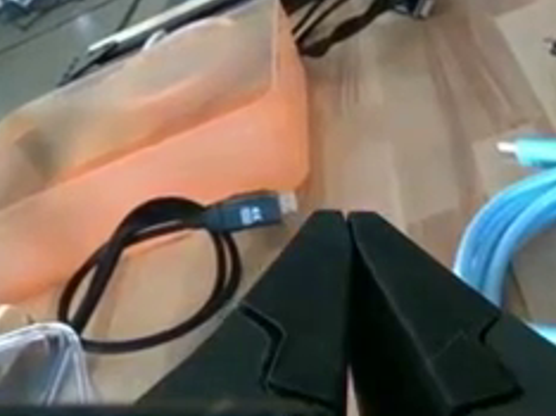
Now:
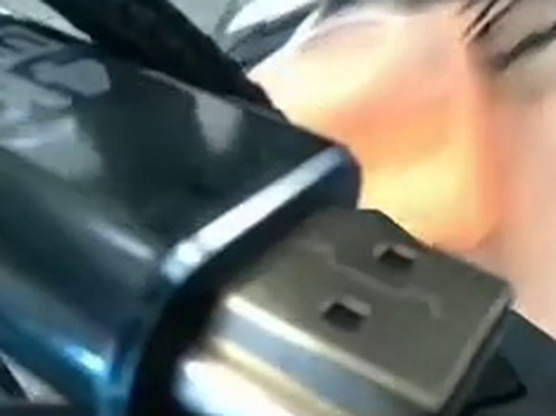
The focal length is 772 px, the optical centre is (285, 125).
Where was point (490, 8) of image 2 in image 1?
[312, 13]
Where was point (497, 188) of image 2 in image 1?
[317, 144]
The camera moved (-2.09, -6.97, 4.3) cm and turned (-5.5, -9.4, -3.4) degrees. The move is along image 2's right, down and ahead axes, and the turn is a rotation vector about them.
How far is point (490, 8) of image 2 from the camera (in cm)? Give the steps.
Same point in image 1: (312, 13)
Lens distortion: small
With the camera's turn undone = (312, 13) rotated by (5.5, 9.4, 3.4) degrees = (452, -61)
Disparity in y = -61 - 8 = -69 px
Pixels from centre = -61 - 125 = -186 px
Depth = (focal length * move down - pixels from centre * move ahead) / disparity = (772 * (-6.97) - (-186) * 4.3) / (-69) = (-5380.84 - (-799.8)) / (-69) = -4581.04 / (-69) = 66.4 cm
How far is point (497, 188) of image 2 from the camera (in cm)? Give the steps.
Same point in image 1: (317, 144)
Lens distortion: small
With the camera's turn undone = (317, 144) rotated by (5.5, 9.4, 3.4) degrees = (447, 75)
Disparity in y = 75 - 188 = -113 px
Pixels from centre = 75 - 125 = -50 px
Depth = (focal length * move down - pixels from centre * move ahead) / disparity = (772 * (-6.97) - (-50) * 4.3) / (-113) = (-5380.84 - (-215)) / (-113) = -5165.84 / (-113) = 45.7 cm
